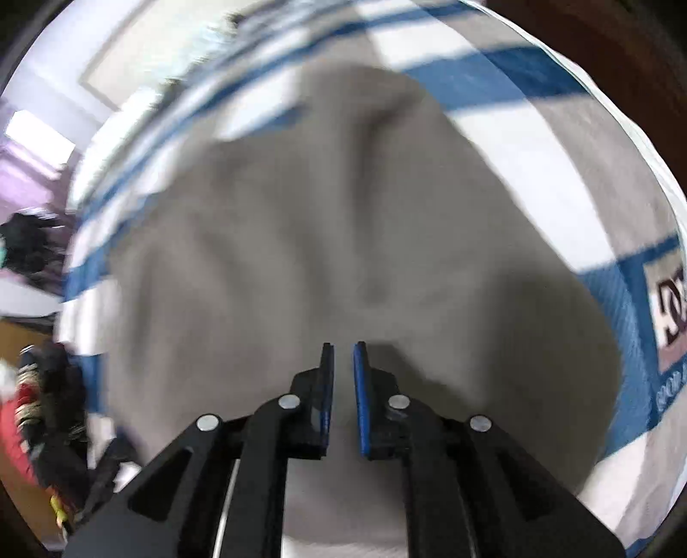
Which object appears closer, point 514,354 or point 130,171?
point 514,354

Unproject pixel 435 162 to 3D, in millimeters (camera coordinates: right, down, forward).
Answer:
(68, -93, 173)

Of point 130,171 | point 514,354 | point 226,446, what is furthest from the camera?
point 130,171

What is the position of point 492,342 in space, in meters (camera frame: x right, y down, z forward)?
(0.088, 0.032, 0.137)

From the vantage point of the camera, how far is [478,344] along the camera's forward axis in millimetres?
139

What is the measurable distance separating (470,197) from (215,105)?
54.6 cm

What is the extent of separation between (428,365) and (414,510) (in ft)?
0.360

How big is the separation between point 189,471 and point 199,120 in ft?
2.012

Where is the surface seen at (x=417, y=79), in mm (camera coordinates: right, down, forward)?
(85, -240, 224)

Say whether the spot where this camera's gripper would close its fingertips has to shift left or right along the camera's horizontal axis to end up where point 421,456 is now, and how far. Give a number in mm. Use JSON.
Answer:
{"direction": "right", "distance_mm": 19}

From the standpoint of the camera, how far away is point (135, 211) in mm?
418

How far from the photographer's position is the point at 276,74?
1.150ft

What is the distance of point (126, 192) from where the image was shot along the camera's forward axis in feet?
1.641

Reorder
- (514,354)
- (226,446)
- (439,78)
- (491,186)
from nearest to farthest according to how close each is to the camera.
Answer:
1. (226,446)
2. (514,354)
3. (491,186)
4. (439,78)

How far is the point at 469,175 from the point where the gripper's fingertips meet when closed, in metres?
0.153

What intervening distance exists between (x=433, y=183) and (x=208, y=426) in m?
0.188

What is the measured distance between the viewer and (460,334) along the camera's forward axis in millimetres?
144

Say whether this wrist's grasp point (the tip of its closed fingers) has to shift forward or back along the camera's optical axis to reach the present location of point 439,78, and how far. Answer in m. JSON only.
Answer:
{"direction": "forward", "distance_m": 0.083}

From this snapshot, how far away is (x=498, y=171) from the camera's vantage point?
6.50 inches

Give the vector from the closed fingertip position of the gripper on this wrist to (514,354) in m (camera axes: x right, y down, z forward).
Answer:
(0.101, 0.003, 0.001)

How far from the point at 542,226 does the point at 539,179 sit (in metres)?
0.042

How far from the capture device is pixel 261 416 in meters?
0.072

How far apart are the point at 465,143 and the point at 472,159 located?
1.9cm

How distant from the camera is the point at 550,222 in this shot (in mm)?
140

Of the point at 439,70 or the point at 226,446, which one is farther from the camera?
the point at 439,70

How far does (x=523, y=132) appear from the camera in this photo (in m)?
0.160
